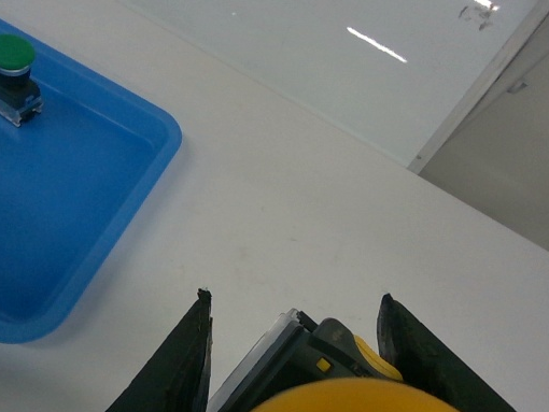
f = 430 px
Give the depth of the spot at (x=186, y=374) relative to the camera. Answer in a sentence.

Seen from the camera, the spot at (x=186, y=374) lies at a depth of 7.3 centimeters.

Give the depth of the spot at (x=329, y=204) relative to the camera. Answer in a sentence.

Seen from the camera, the spot at (x=329, y=204) lies at a depth of 51.0 centimeters.

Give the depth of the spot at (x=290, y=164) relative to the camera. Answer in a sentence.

Seen from the camera, the spot at (x=290, y=164) lies at a depth of 51.8 centimeters.

